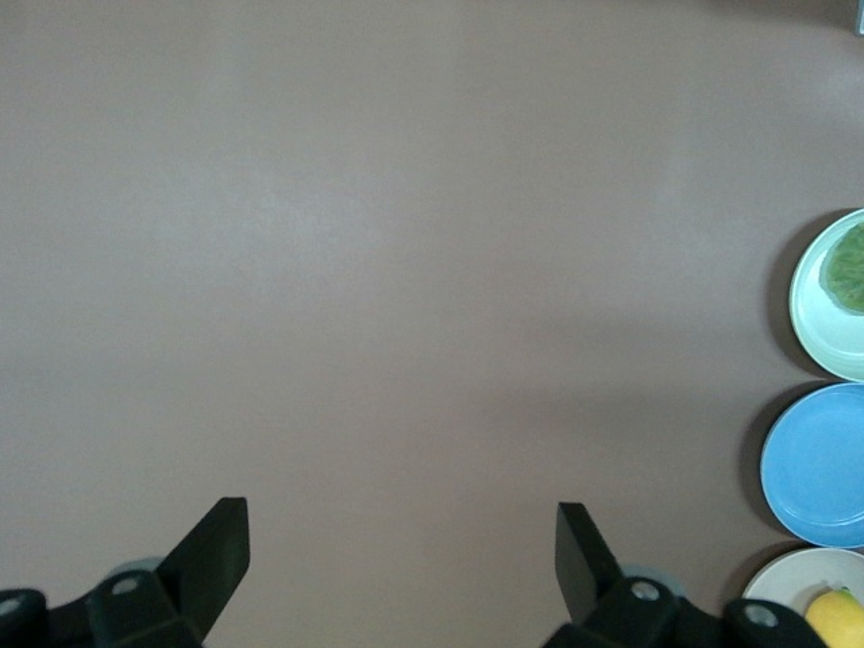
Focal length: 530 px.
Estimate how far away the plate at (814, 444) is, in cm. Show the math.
True span ≈ 18.3 cm
Edges: (812, 393), (812, 543)
Span in pixels = 543 − 393 = 150 px
Distance = focal length × true span ÷ span in pixels = 530 × 18.3 ÷ 150 = 64.7 cm
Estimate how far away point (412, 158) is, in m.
0.589
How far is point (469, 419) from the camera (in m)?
0.621
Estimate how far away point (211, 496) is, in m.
0.635
